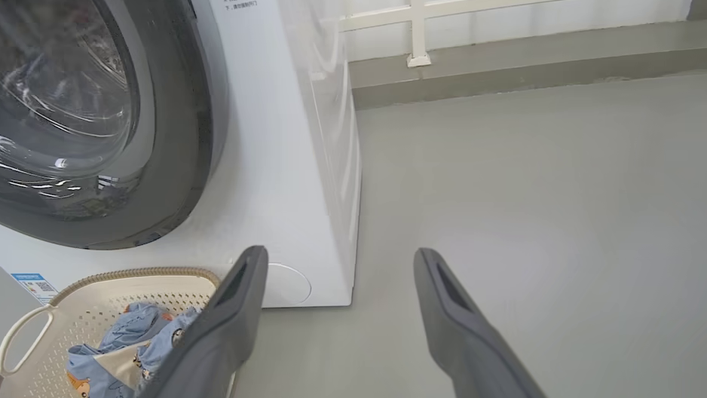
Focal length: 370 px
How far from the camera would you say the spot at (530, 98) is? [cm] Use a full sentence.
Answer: From where the picture was taken, the spot at (530, 98) is about 103.4 centimetres away.
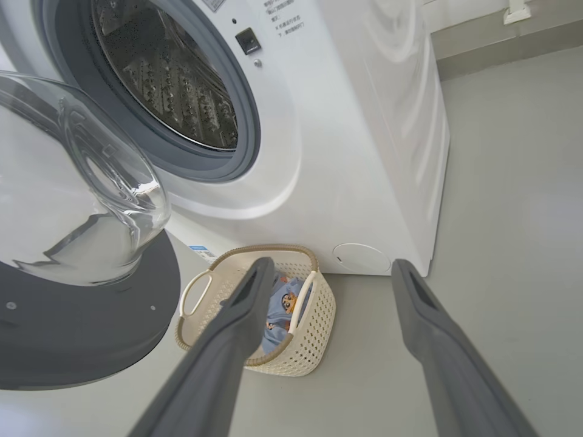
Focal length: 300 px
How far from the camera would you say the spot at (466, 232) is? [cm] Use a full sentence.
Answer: From where the picture was taken, the spot at (466, 232) is about 54.0 centimetres away.
